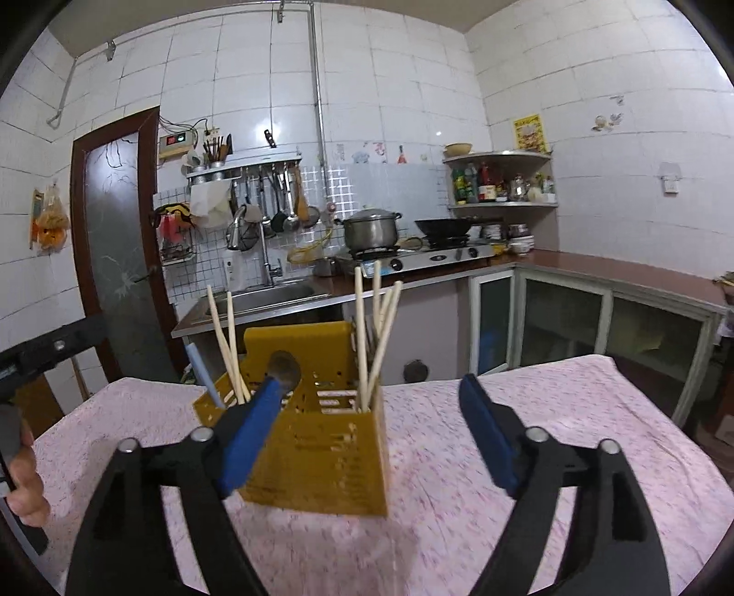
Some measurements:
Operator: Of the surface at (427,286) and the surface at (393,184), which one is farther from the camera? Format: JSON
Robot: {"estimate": "surface at (393,184)"}
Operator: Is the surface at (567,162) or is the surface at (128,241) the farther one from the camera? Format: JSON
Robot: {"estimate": "surface at (567,162)"}
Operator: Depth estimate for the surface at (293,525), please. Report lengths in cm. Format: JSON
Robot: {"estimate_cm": 19.3}
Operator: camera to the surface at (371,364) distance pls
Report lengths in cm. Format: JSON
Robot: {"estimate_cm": 23.0}
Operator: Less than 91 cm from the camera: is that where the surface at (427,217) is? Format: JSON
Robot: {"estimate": false}
